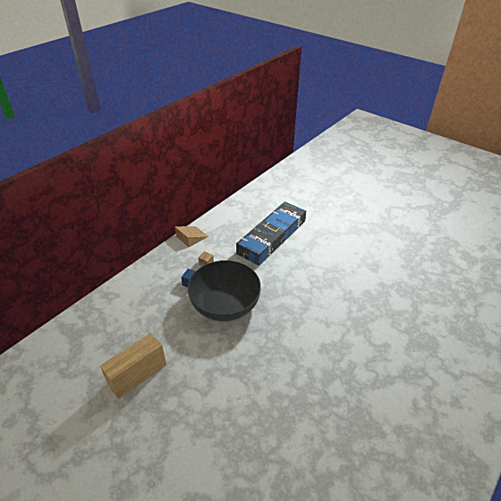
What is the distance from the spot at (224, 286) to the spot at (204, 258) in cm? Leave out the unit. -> 8
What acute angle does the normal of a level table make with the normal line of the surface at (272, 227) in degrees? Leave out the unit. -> 0
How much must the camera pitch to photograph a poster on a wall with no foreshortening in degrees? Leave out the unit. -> 43
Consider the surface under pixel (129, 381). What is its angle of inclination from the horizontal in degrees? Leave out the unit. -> 90
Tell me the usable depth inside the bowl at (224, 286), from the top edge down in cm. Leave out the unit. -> 5
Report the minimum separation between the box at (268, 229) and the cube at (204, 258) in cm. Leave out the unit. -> 6
